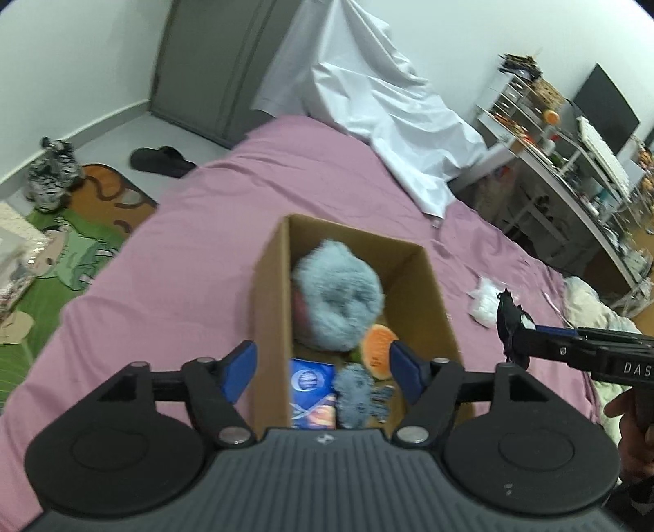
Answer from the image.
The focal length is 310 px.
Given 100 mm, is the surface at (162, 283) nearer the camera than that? no
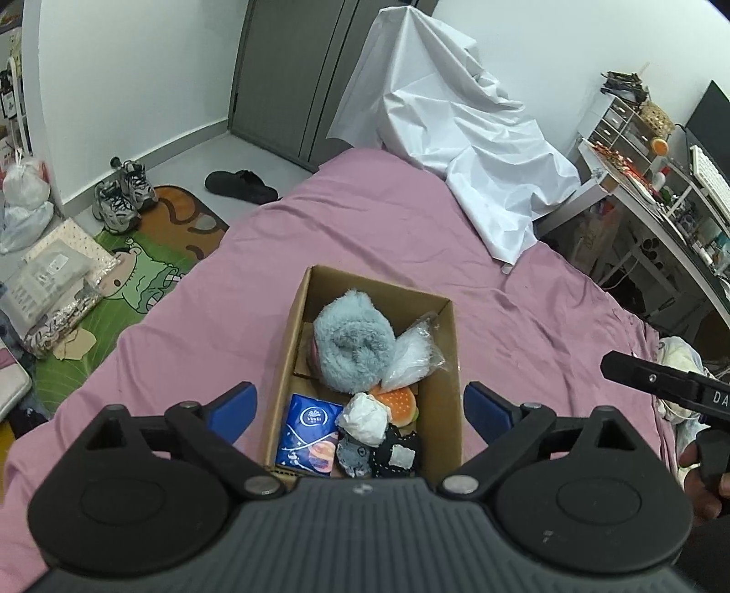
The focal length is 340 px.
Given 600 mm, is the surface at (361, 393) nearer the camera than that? yes
